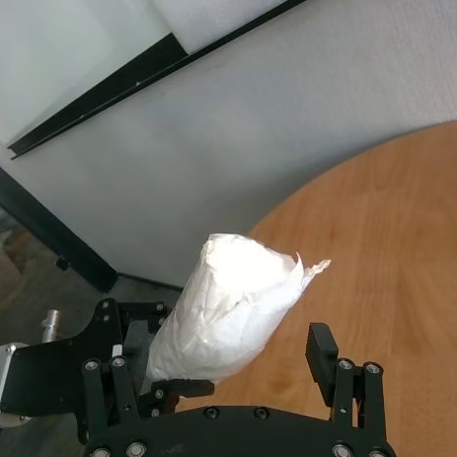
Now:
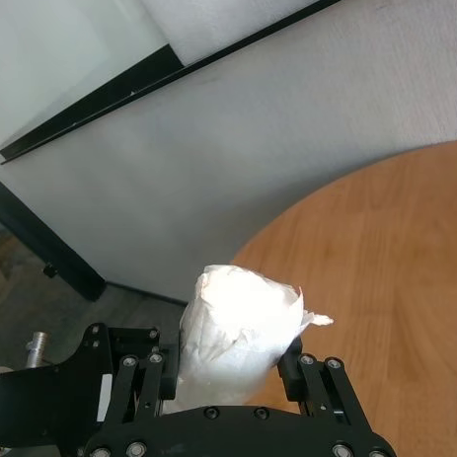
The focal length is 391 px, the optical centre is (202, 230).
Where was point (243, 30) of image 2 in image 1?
[245, 15]
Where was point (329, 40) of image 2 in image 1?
[330, 23]
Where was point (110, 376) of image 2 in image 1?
[119, 346]
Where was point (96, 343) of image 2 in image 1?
[106, 318]
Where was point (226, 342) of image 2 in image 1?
[229, 303]
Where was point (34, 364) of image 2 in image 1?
[49, 339]
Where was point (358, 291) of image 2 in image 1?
[363, 270]
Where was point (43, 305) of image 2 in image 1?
[57, 298]
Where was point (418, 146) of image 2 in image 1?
[423, 126]
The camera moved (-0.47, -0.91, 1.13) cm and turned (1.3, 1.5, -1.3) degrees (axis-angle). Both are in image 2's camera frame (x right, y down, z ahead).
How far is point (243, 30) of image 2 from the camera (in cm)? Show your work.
In image 1: (245, 15)
Lens distortion: small
Without the rotation = (245, 15) rotated by (-1.3, -1.5, 1.3) degrees = (239, 28)
Parallax in x = 239 - 243 = -4 px, too small to triangulate
Depth ≈ 55.5 cm
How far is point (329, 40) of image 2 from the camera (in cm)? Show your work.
In image 1: (330, 23)
Lens distortion: small
Without the rotation = (330, 23) rotated by (-1.3, -1.5, 1.3) degrees = (322, 39)
Parallax in x = 322 - 329 = -7 px, too small to triangulate
Depth ≈ 52.0 cm
